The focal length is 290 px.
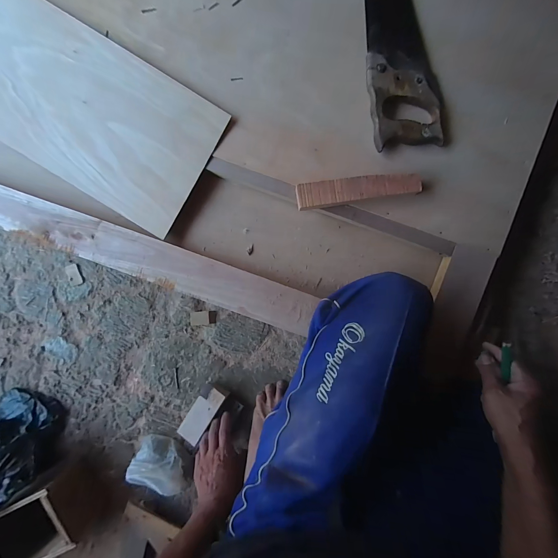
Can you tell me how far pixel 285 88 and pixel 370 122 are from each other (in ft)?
0.538

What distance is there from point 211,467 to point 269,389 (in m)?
0.180

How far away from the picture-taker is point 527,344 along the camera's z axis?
597 mm

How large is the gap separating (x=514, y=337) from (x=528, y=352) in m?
0.059

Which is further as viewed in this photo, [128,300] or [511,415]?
[128,300]

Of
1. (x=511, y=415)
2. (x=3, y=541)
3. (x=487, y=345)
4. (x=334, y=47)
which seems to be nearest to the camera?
(x=511, y=415)

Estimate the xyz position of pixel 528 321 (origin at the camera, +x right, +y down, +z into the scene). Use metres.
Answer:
(0.513, 0.088, 0.590)

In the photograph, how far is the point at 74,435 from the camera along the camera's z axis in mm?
653

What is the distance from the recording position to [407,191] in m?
0.484

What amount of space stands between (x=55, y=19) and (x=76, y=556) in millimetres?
1106

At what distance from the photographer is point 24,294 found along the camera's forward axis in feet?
2.122

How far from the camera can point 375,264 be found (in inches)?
21.78

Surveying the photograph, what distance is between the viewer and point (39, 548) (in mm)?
583

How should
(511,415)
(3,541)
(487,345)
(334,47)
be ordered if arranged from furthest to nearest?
(3,541)
(334,47)
(487,345)
(511,415)

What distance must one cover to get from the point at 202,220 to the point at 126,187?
0.489 ft

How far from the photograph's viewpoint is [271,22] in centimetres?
51.6

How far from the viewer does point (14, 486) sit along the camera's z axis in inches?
21.80

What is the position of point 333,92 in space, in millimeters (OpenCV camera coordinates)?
(95, -326, 502)

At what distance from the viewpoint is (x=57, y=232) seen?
537 mm

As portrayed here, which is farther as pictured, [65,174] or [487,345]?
[65,174]

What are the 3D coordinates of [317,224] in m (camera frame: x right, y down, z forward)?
(0.073, -0.105, 0.549)

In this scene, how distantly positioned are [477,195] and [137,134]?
0.617 m

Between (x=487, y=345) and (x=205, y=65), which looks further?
(x=205, y=65)
